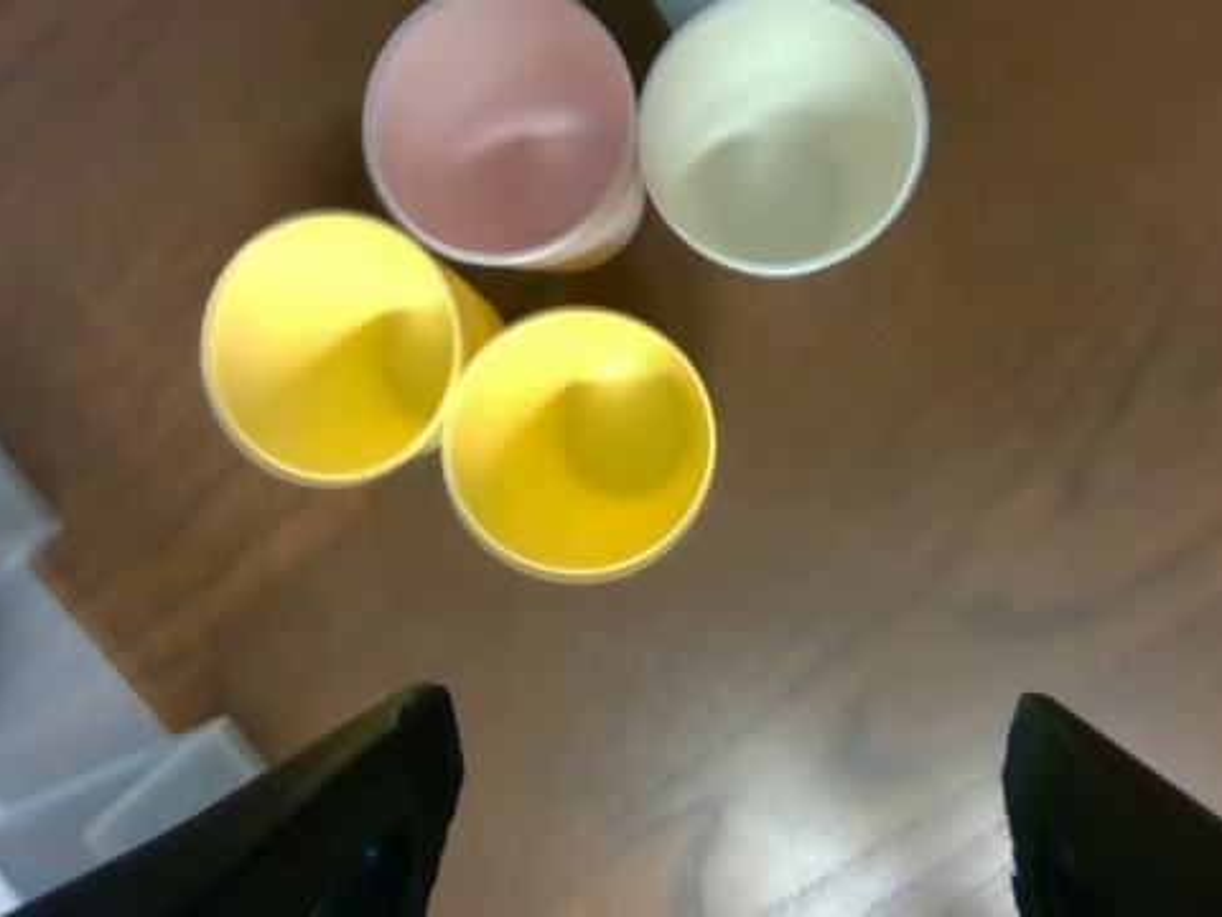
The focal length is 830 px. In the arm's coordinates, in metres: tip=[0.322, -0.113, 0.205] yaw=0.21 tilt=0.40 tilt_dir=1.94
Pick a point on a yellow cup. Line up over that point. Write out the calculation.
Yellow cup: pixel (347, 329)
Where the gripper would land: (761, 529)
Offset right in the picture ≈ -0.146 m
Offset up in the picture ≈ 0.071 m
Picture right, in the arm's axes = (cos(yaw), sin(yaw)) = (cos(0.21), sin(0.21)) = (0.978, 0.208)
Picture up, in the arm's axes = (-sin(yaw), cos(yaw)) = (-0.208, 0.978)
Move = offset right × picture right + offset up × picture up = -0.146 × (0.978, 0.208) + 0.071 × (-0.208, 0.978) = (-0.158, 0.039) m
New position = tip + move = (0.322, -0.113) + (-0.158, 0.039) = (0.164, -0.074) m
Length of the move = √((-0.158)² + 0.039²) = 0.163 m
Lined up before the move (within 0.02 m)? 0.163 ≥ 0.02, so no
